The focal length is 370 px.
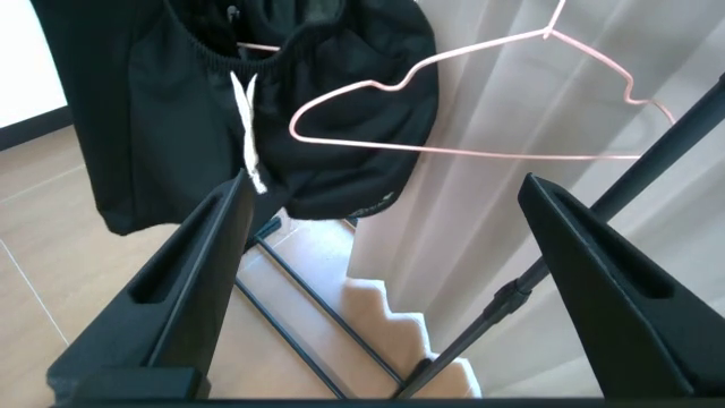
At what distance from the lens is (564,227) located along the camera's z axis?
0.123 meters

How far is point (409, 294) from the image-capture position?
1.184 meters

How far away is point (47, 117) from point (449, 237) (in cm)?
173.9

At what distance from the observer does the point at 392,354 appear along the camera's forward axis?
4.064 ft

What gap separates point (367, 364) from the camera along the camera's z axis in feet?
3.958

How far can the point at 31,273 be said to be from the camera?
47.32 inches

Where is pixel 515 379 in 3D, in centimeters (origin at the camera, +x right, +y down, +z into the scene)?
(42.9, 48.1, 100.1)

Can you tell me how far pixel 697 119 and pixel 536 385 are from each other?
2.987 ft

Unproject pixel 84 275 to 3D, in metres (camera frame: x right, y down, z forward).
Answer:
(-0.935, 0.243, 1.230)

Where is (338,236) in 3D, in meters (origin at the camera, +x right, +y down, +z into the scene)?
(-0.090, 0.130, 1.504)

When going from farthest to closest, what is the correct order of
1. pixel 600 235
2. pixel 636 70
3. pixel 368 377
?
1. pixel 368 377
2. pixel 636 70
3. pixel 600 235

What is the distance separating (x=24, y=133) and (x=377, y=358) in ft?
5.581

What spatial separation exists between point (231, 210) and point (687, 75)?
0.568m

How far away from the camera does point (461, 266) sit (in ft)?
3.312

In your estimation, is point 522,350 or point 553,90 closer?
point 553,90

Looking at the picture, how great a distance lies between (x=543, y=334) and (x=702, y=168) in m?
0.528

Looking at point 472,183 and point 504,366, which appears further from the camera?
point 504,366

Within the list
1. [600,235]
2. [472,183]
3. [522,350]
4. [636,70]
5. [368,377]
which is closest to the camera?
[600,235]

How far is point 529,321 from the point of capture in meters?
0.919

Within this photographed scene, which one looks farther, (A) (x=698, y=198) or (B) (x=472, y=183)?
(B) (x=472, y=183)

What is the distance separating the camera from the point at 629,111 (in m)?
0.504

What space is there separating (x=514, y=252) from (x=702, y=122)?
52.3 cm

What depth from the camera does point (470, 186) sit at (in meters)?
0.795
